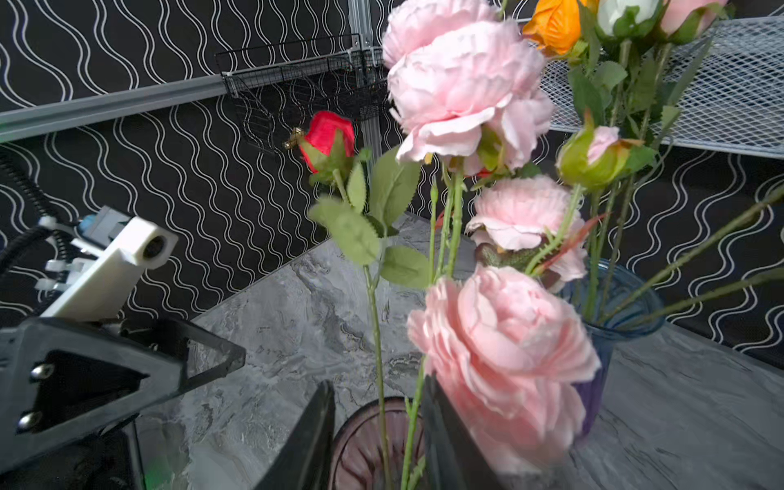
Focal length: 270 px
versus the purple-blue vase, the pale pink bloom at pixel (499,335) in camera depth: closer
To come in line with the gripper, the purple-blue vase has to travel across the image to the left.
Best lateral move for the gripper to clear the pale pink bloom: left.
